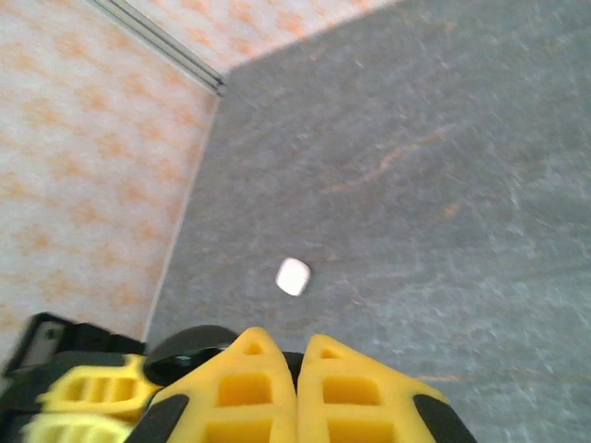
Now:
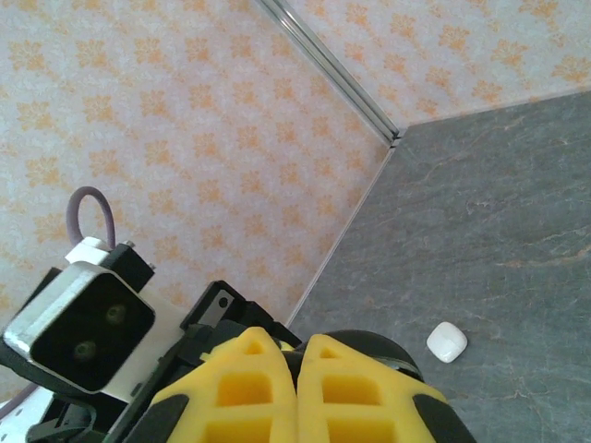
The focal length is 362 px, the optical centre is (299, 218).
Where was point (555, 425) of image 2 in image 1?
[381, 318]
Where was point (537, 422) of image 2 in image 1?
[370, 321]
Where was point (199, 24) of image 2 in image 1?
out of view
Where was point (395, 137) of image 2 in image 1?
[219, 83]
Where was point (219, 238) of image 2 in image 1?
[41, 238]
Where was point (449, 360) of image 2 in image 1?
[299, 292]
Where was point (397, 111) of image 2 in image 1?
[213, 55]
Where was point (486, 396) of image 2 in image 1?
[331, 313]
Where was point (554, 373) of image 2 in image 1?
[376, 275]
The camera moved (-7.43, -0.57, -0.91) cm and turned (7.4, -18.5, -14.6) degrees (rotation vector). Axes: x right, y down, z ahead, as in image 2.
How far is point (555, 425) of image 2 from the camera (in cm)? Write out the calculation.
In image 1: (381, 318)
Lens distortion: small
Corrected for the turn = (381, 318) rotated by (-7.4, 18.5, 14.6) degrees = (484, 425)
Parallax in x = 484 - 555 = -71 px
Pixels from centre = 484 - 299 = 185 px
Depth = (focal length * move right - pixels from centre * move ahead) / parallax = (362 * (-7.43) - 185 * (-0.91)) / (-71) = (-2689.66 - (-168.35)) / (-71) = -2521.31 / (-71) = 35.5 cm
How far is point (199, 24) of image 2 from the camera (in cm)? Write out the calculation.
In image 1: out of view, so can't triangulate
Depth: about 71.0 cm
